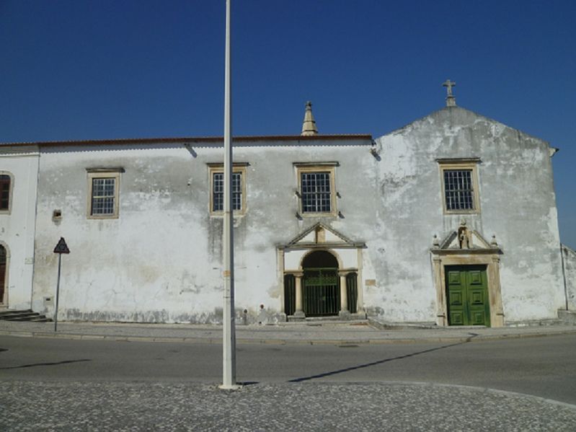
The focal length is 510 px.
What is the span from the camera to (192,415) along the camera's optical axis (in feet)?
20.1

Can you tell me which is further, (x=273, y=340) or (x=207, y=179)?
(x=207, y=179)

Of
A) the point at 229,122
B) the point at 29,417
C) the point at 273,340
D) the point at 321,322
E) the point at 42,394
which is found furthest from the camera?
the point at 321,322

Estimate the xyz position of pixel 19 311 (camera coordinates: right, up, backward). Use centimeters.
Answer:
(-1052, -373, -2016)

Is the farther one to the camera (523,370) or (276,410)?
(523,370)

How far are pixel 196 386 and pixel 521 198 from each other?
55.5 ft

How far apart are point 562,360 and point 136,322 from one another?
589 inches

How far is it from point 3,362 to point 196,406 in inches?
236

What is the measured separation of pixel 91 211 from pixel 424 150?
1374 centimetres

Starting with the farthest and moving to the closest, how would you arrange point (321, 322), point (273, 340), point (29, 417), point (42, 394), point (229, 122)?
point (321, 322)
point (273, 340)
point (229, 122)
point (42, 394)
point (29, 417)

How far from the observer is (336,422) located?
19.4 ft

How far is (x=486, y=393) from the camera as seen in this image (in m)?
7.49

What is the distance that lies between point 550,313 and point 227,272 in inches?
648

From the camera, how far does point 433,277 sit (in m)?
20.0

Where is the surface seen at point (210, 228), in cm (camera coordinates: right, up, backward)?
(-306, -49, -2036)

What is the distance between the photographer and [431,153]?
20.8m

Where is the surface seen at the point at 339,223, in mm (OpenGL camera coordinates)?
(2062, -287, -20420)

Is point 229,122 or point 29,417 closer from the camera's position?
point 29,417

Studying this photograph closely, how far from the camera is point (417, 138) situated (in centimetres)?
2089

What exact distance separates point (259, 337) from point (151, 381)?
7.09 meters

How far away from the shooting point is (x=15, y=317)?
1932 cm

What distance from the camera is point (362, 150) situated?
20.9 metres

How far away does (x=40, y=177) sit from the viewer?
2119 cm
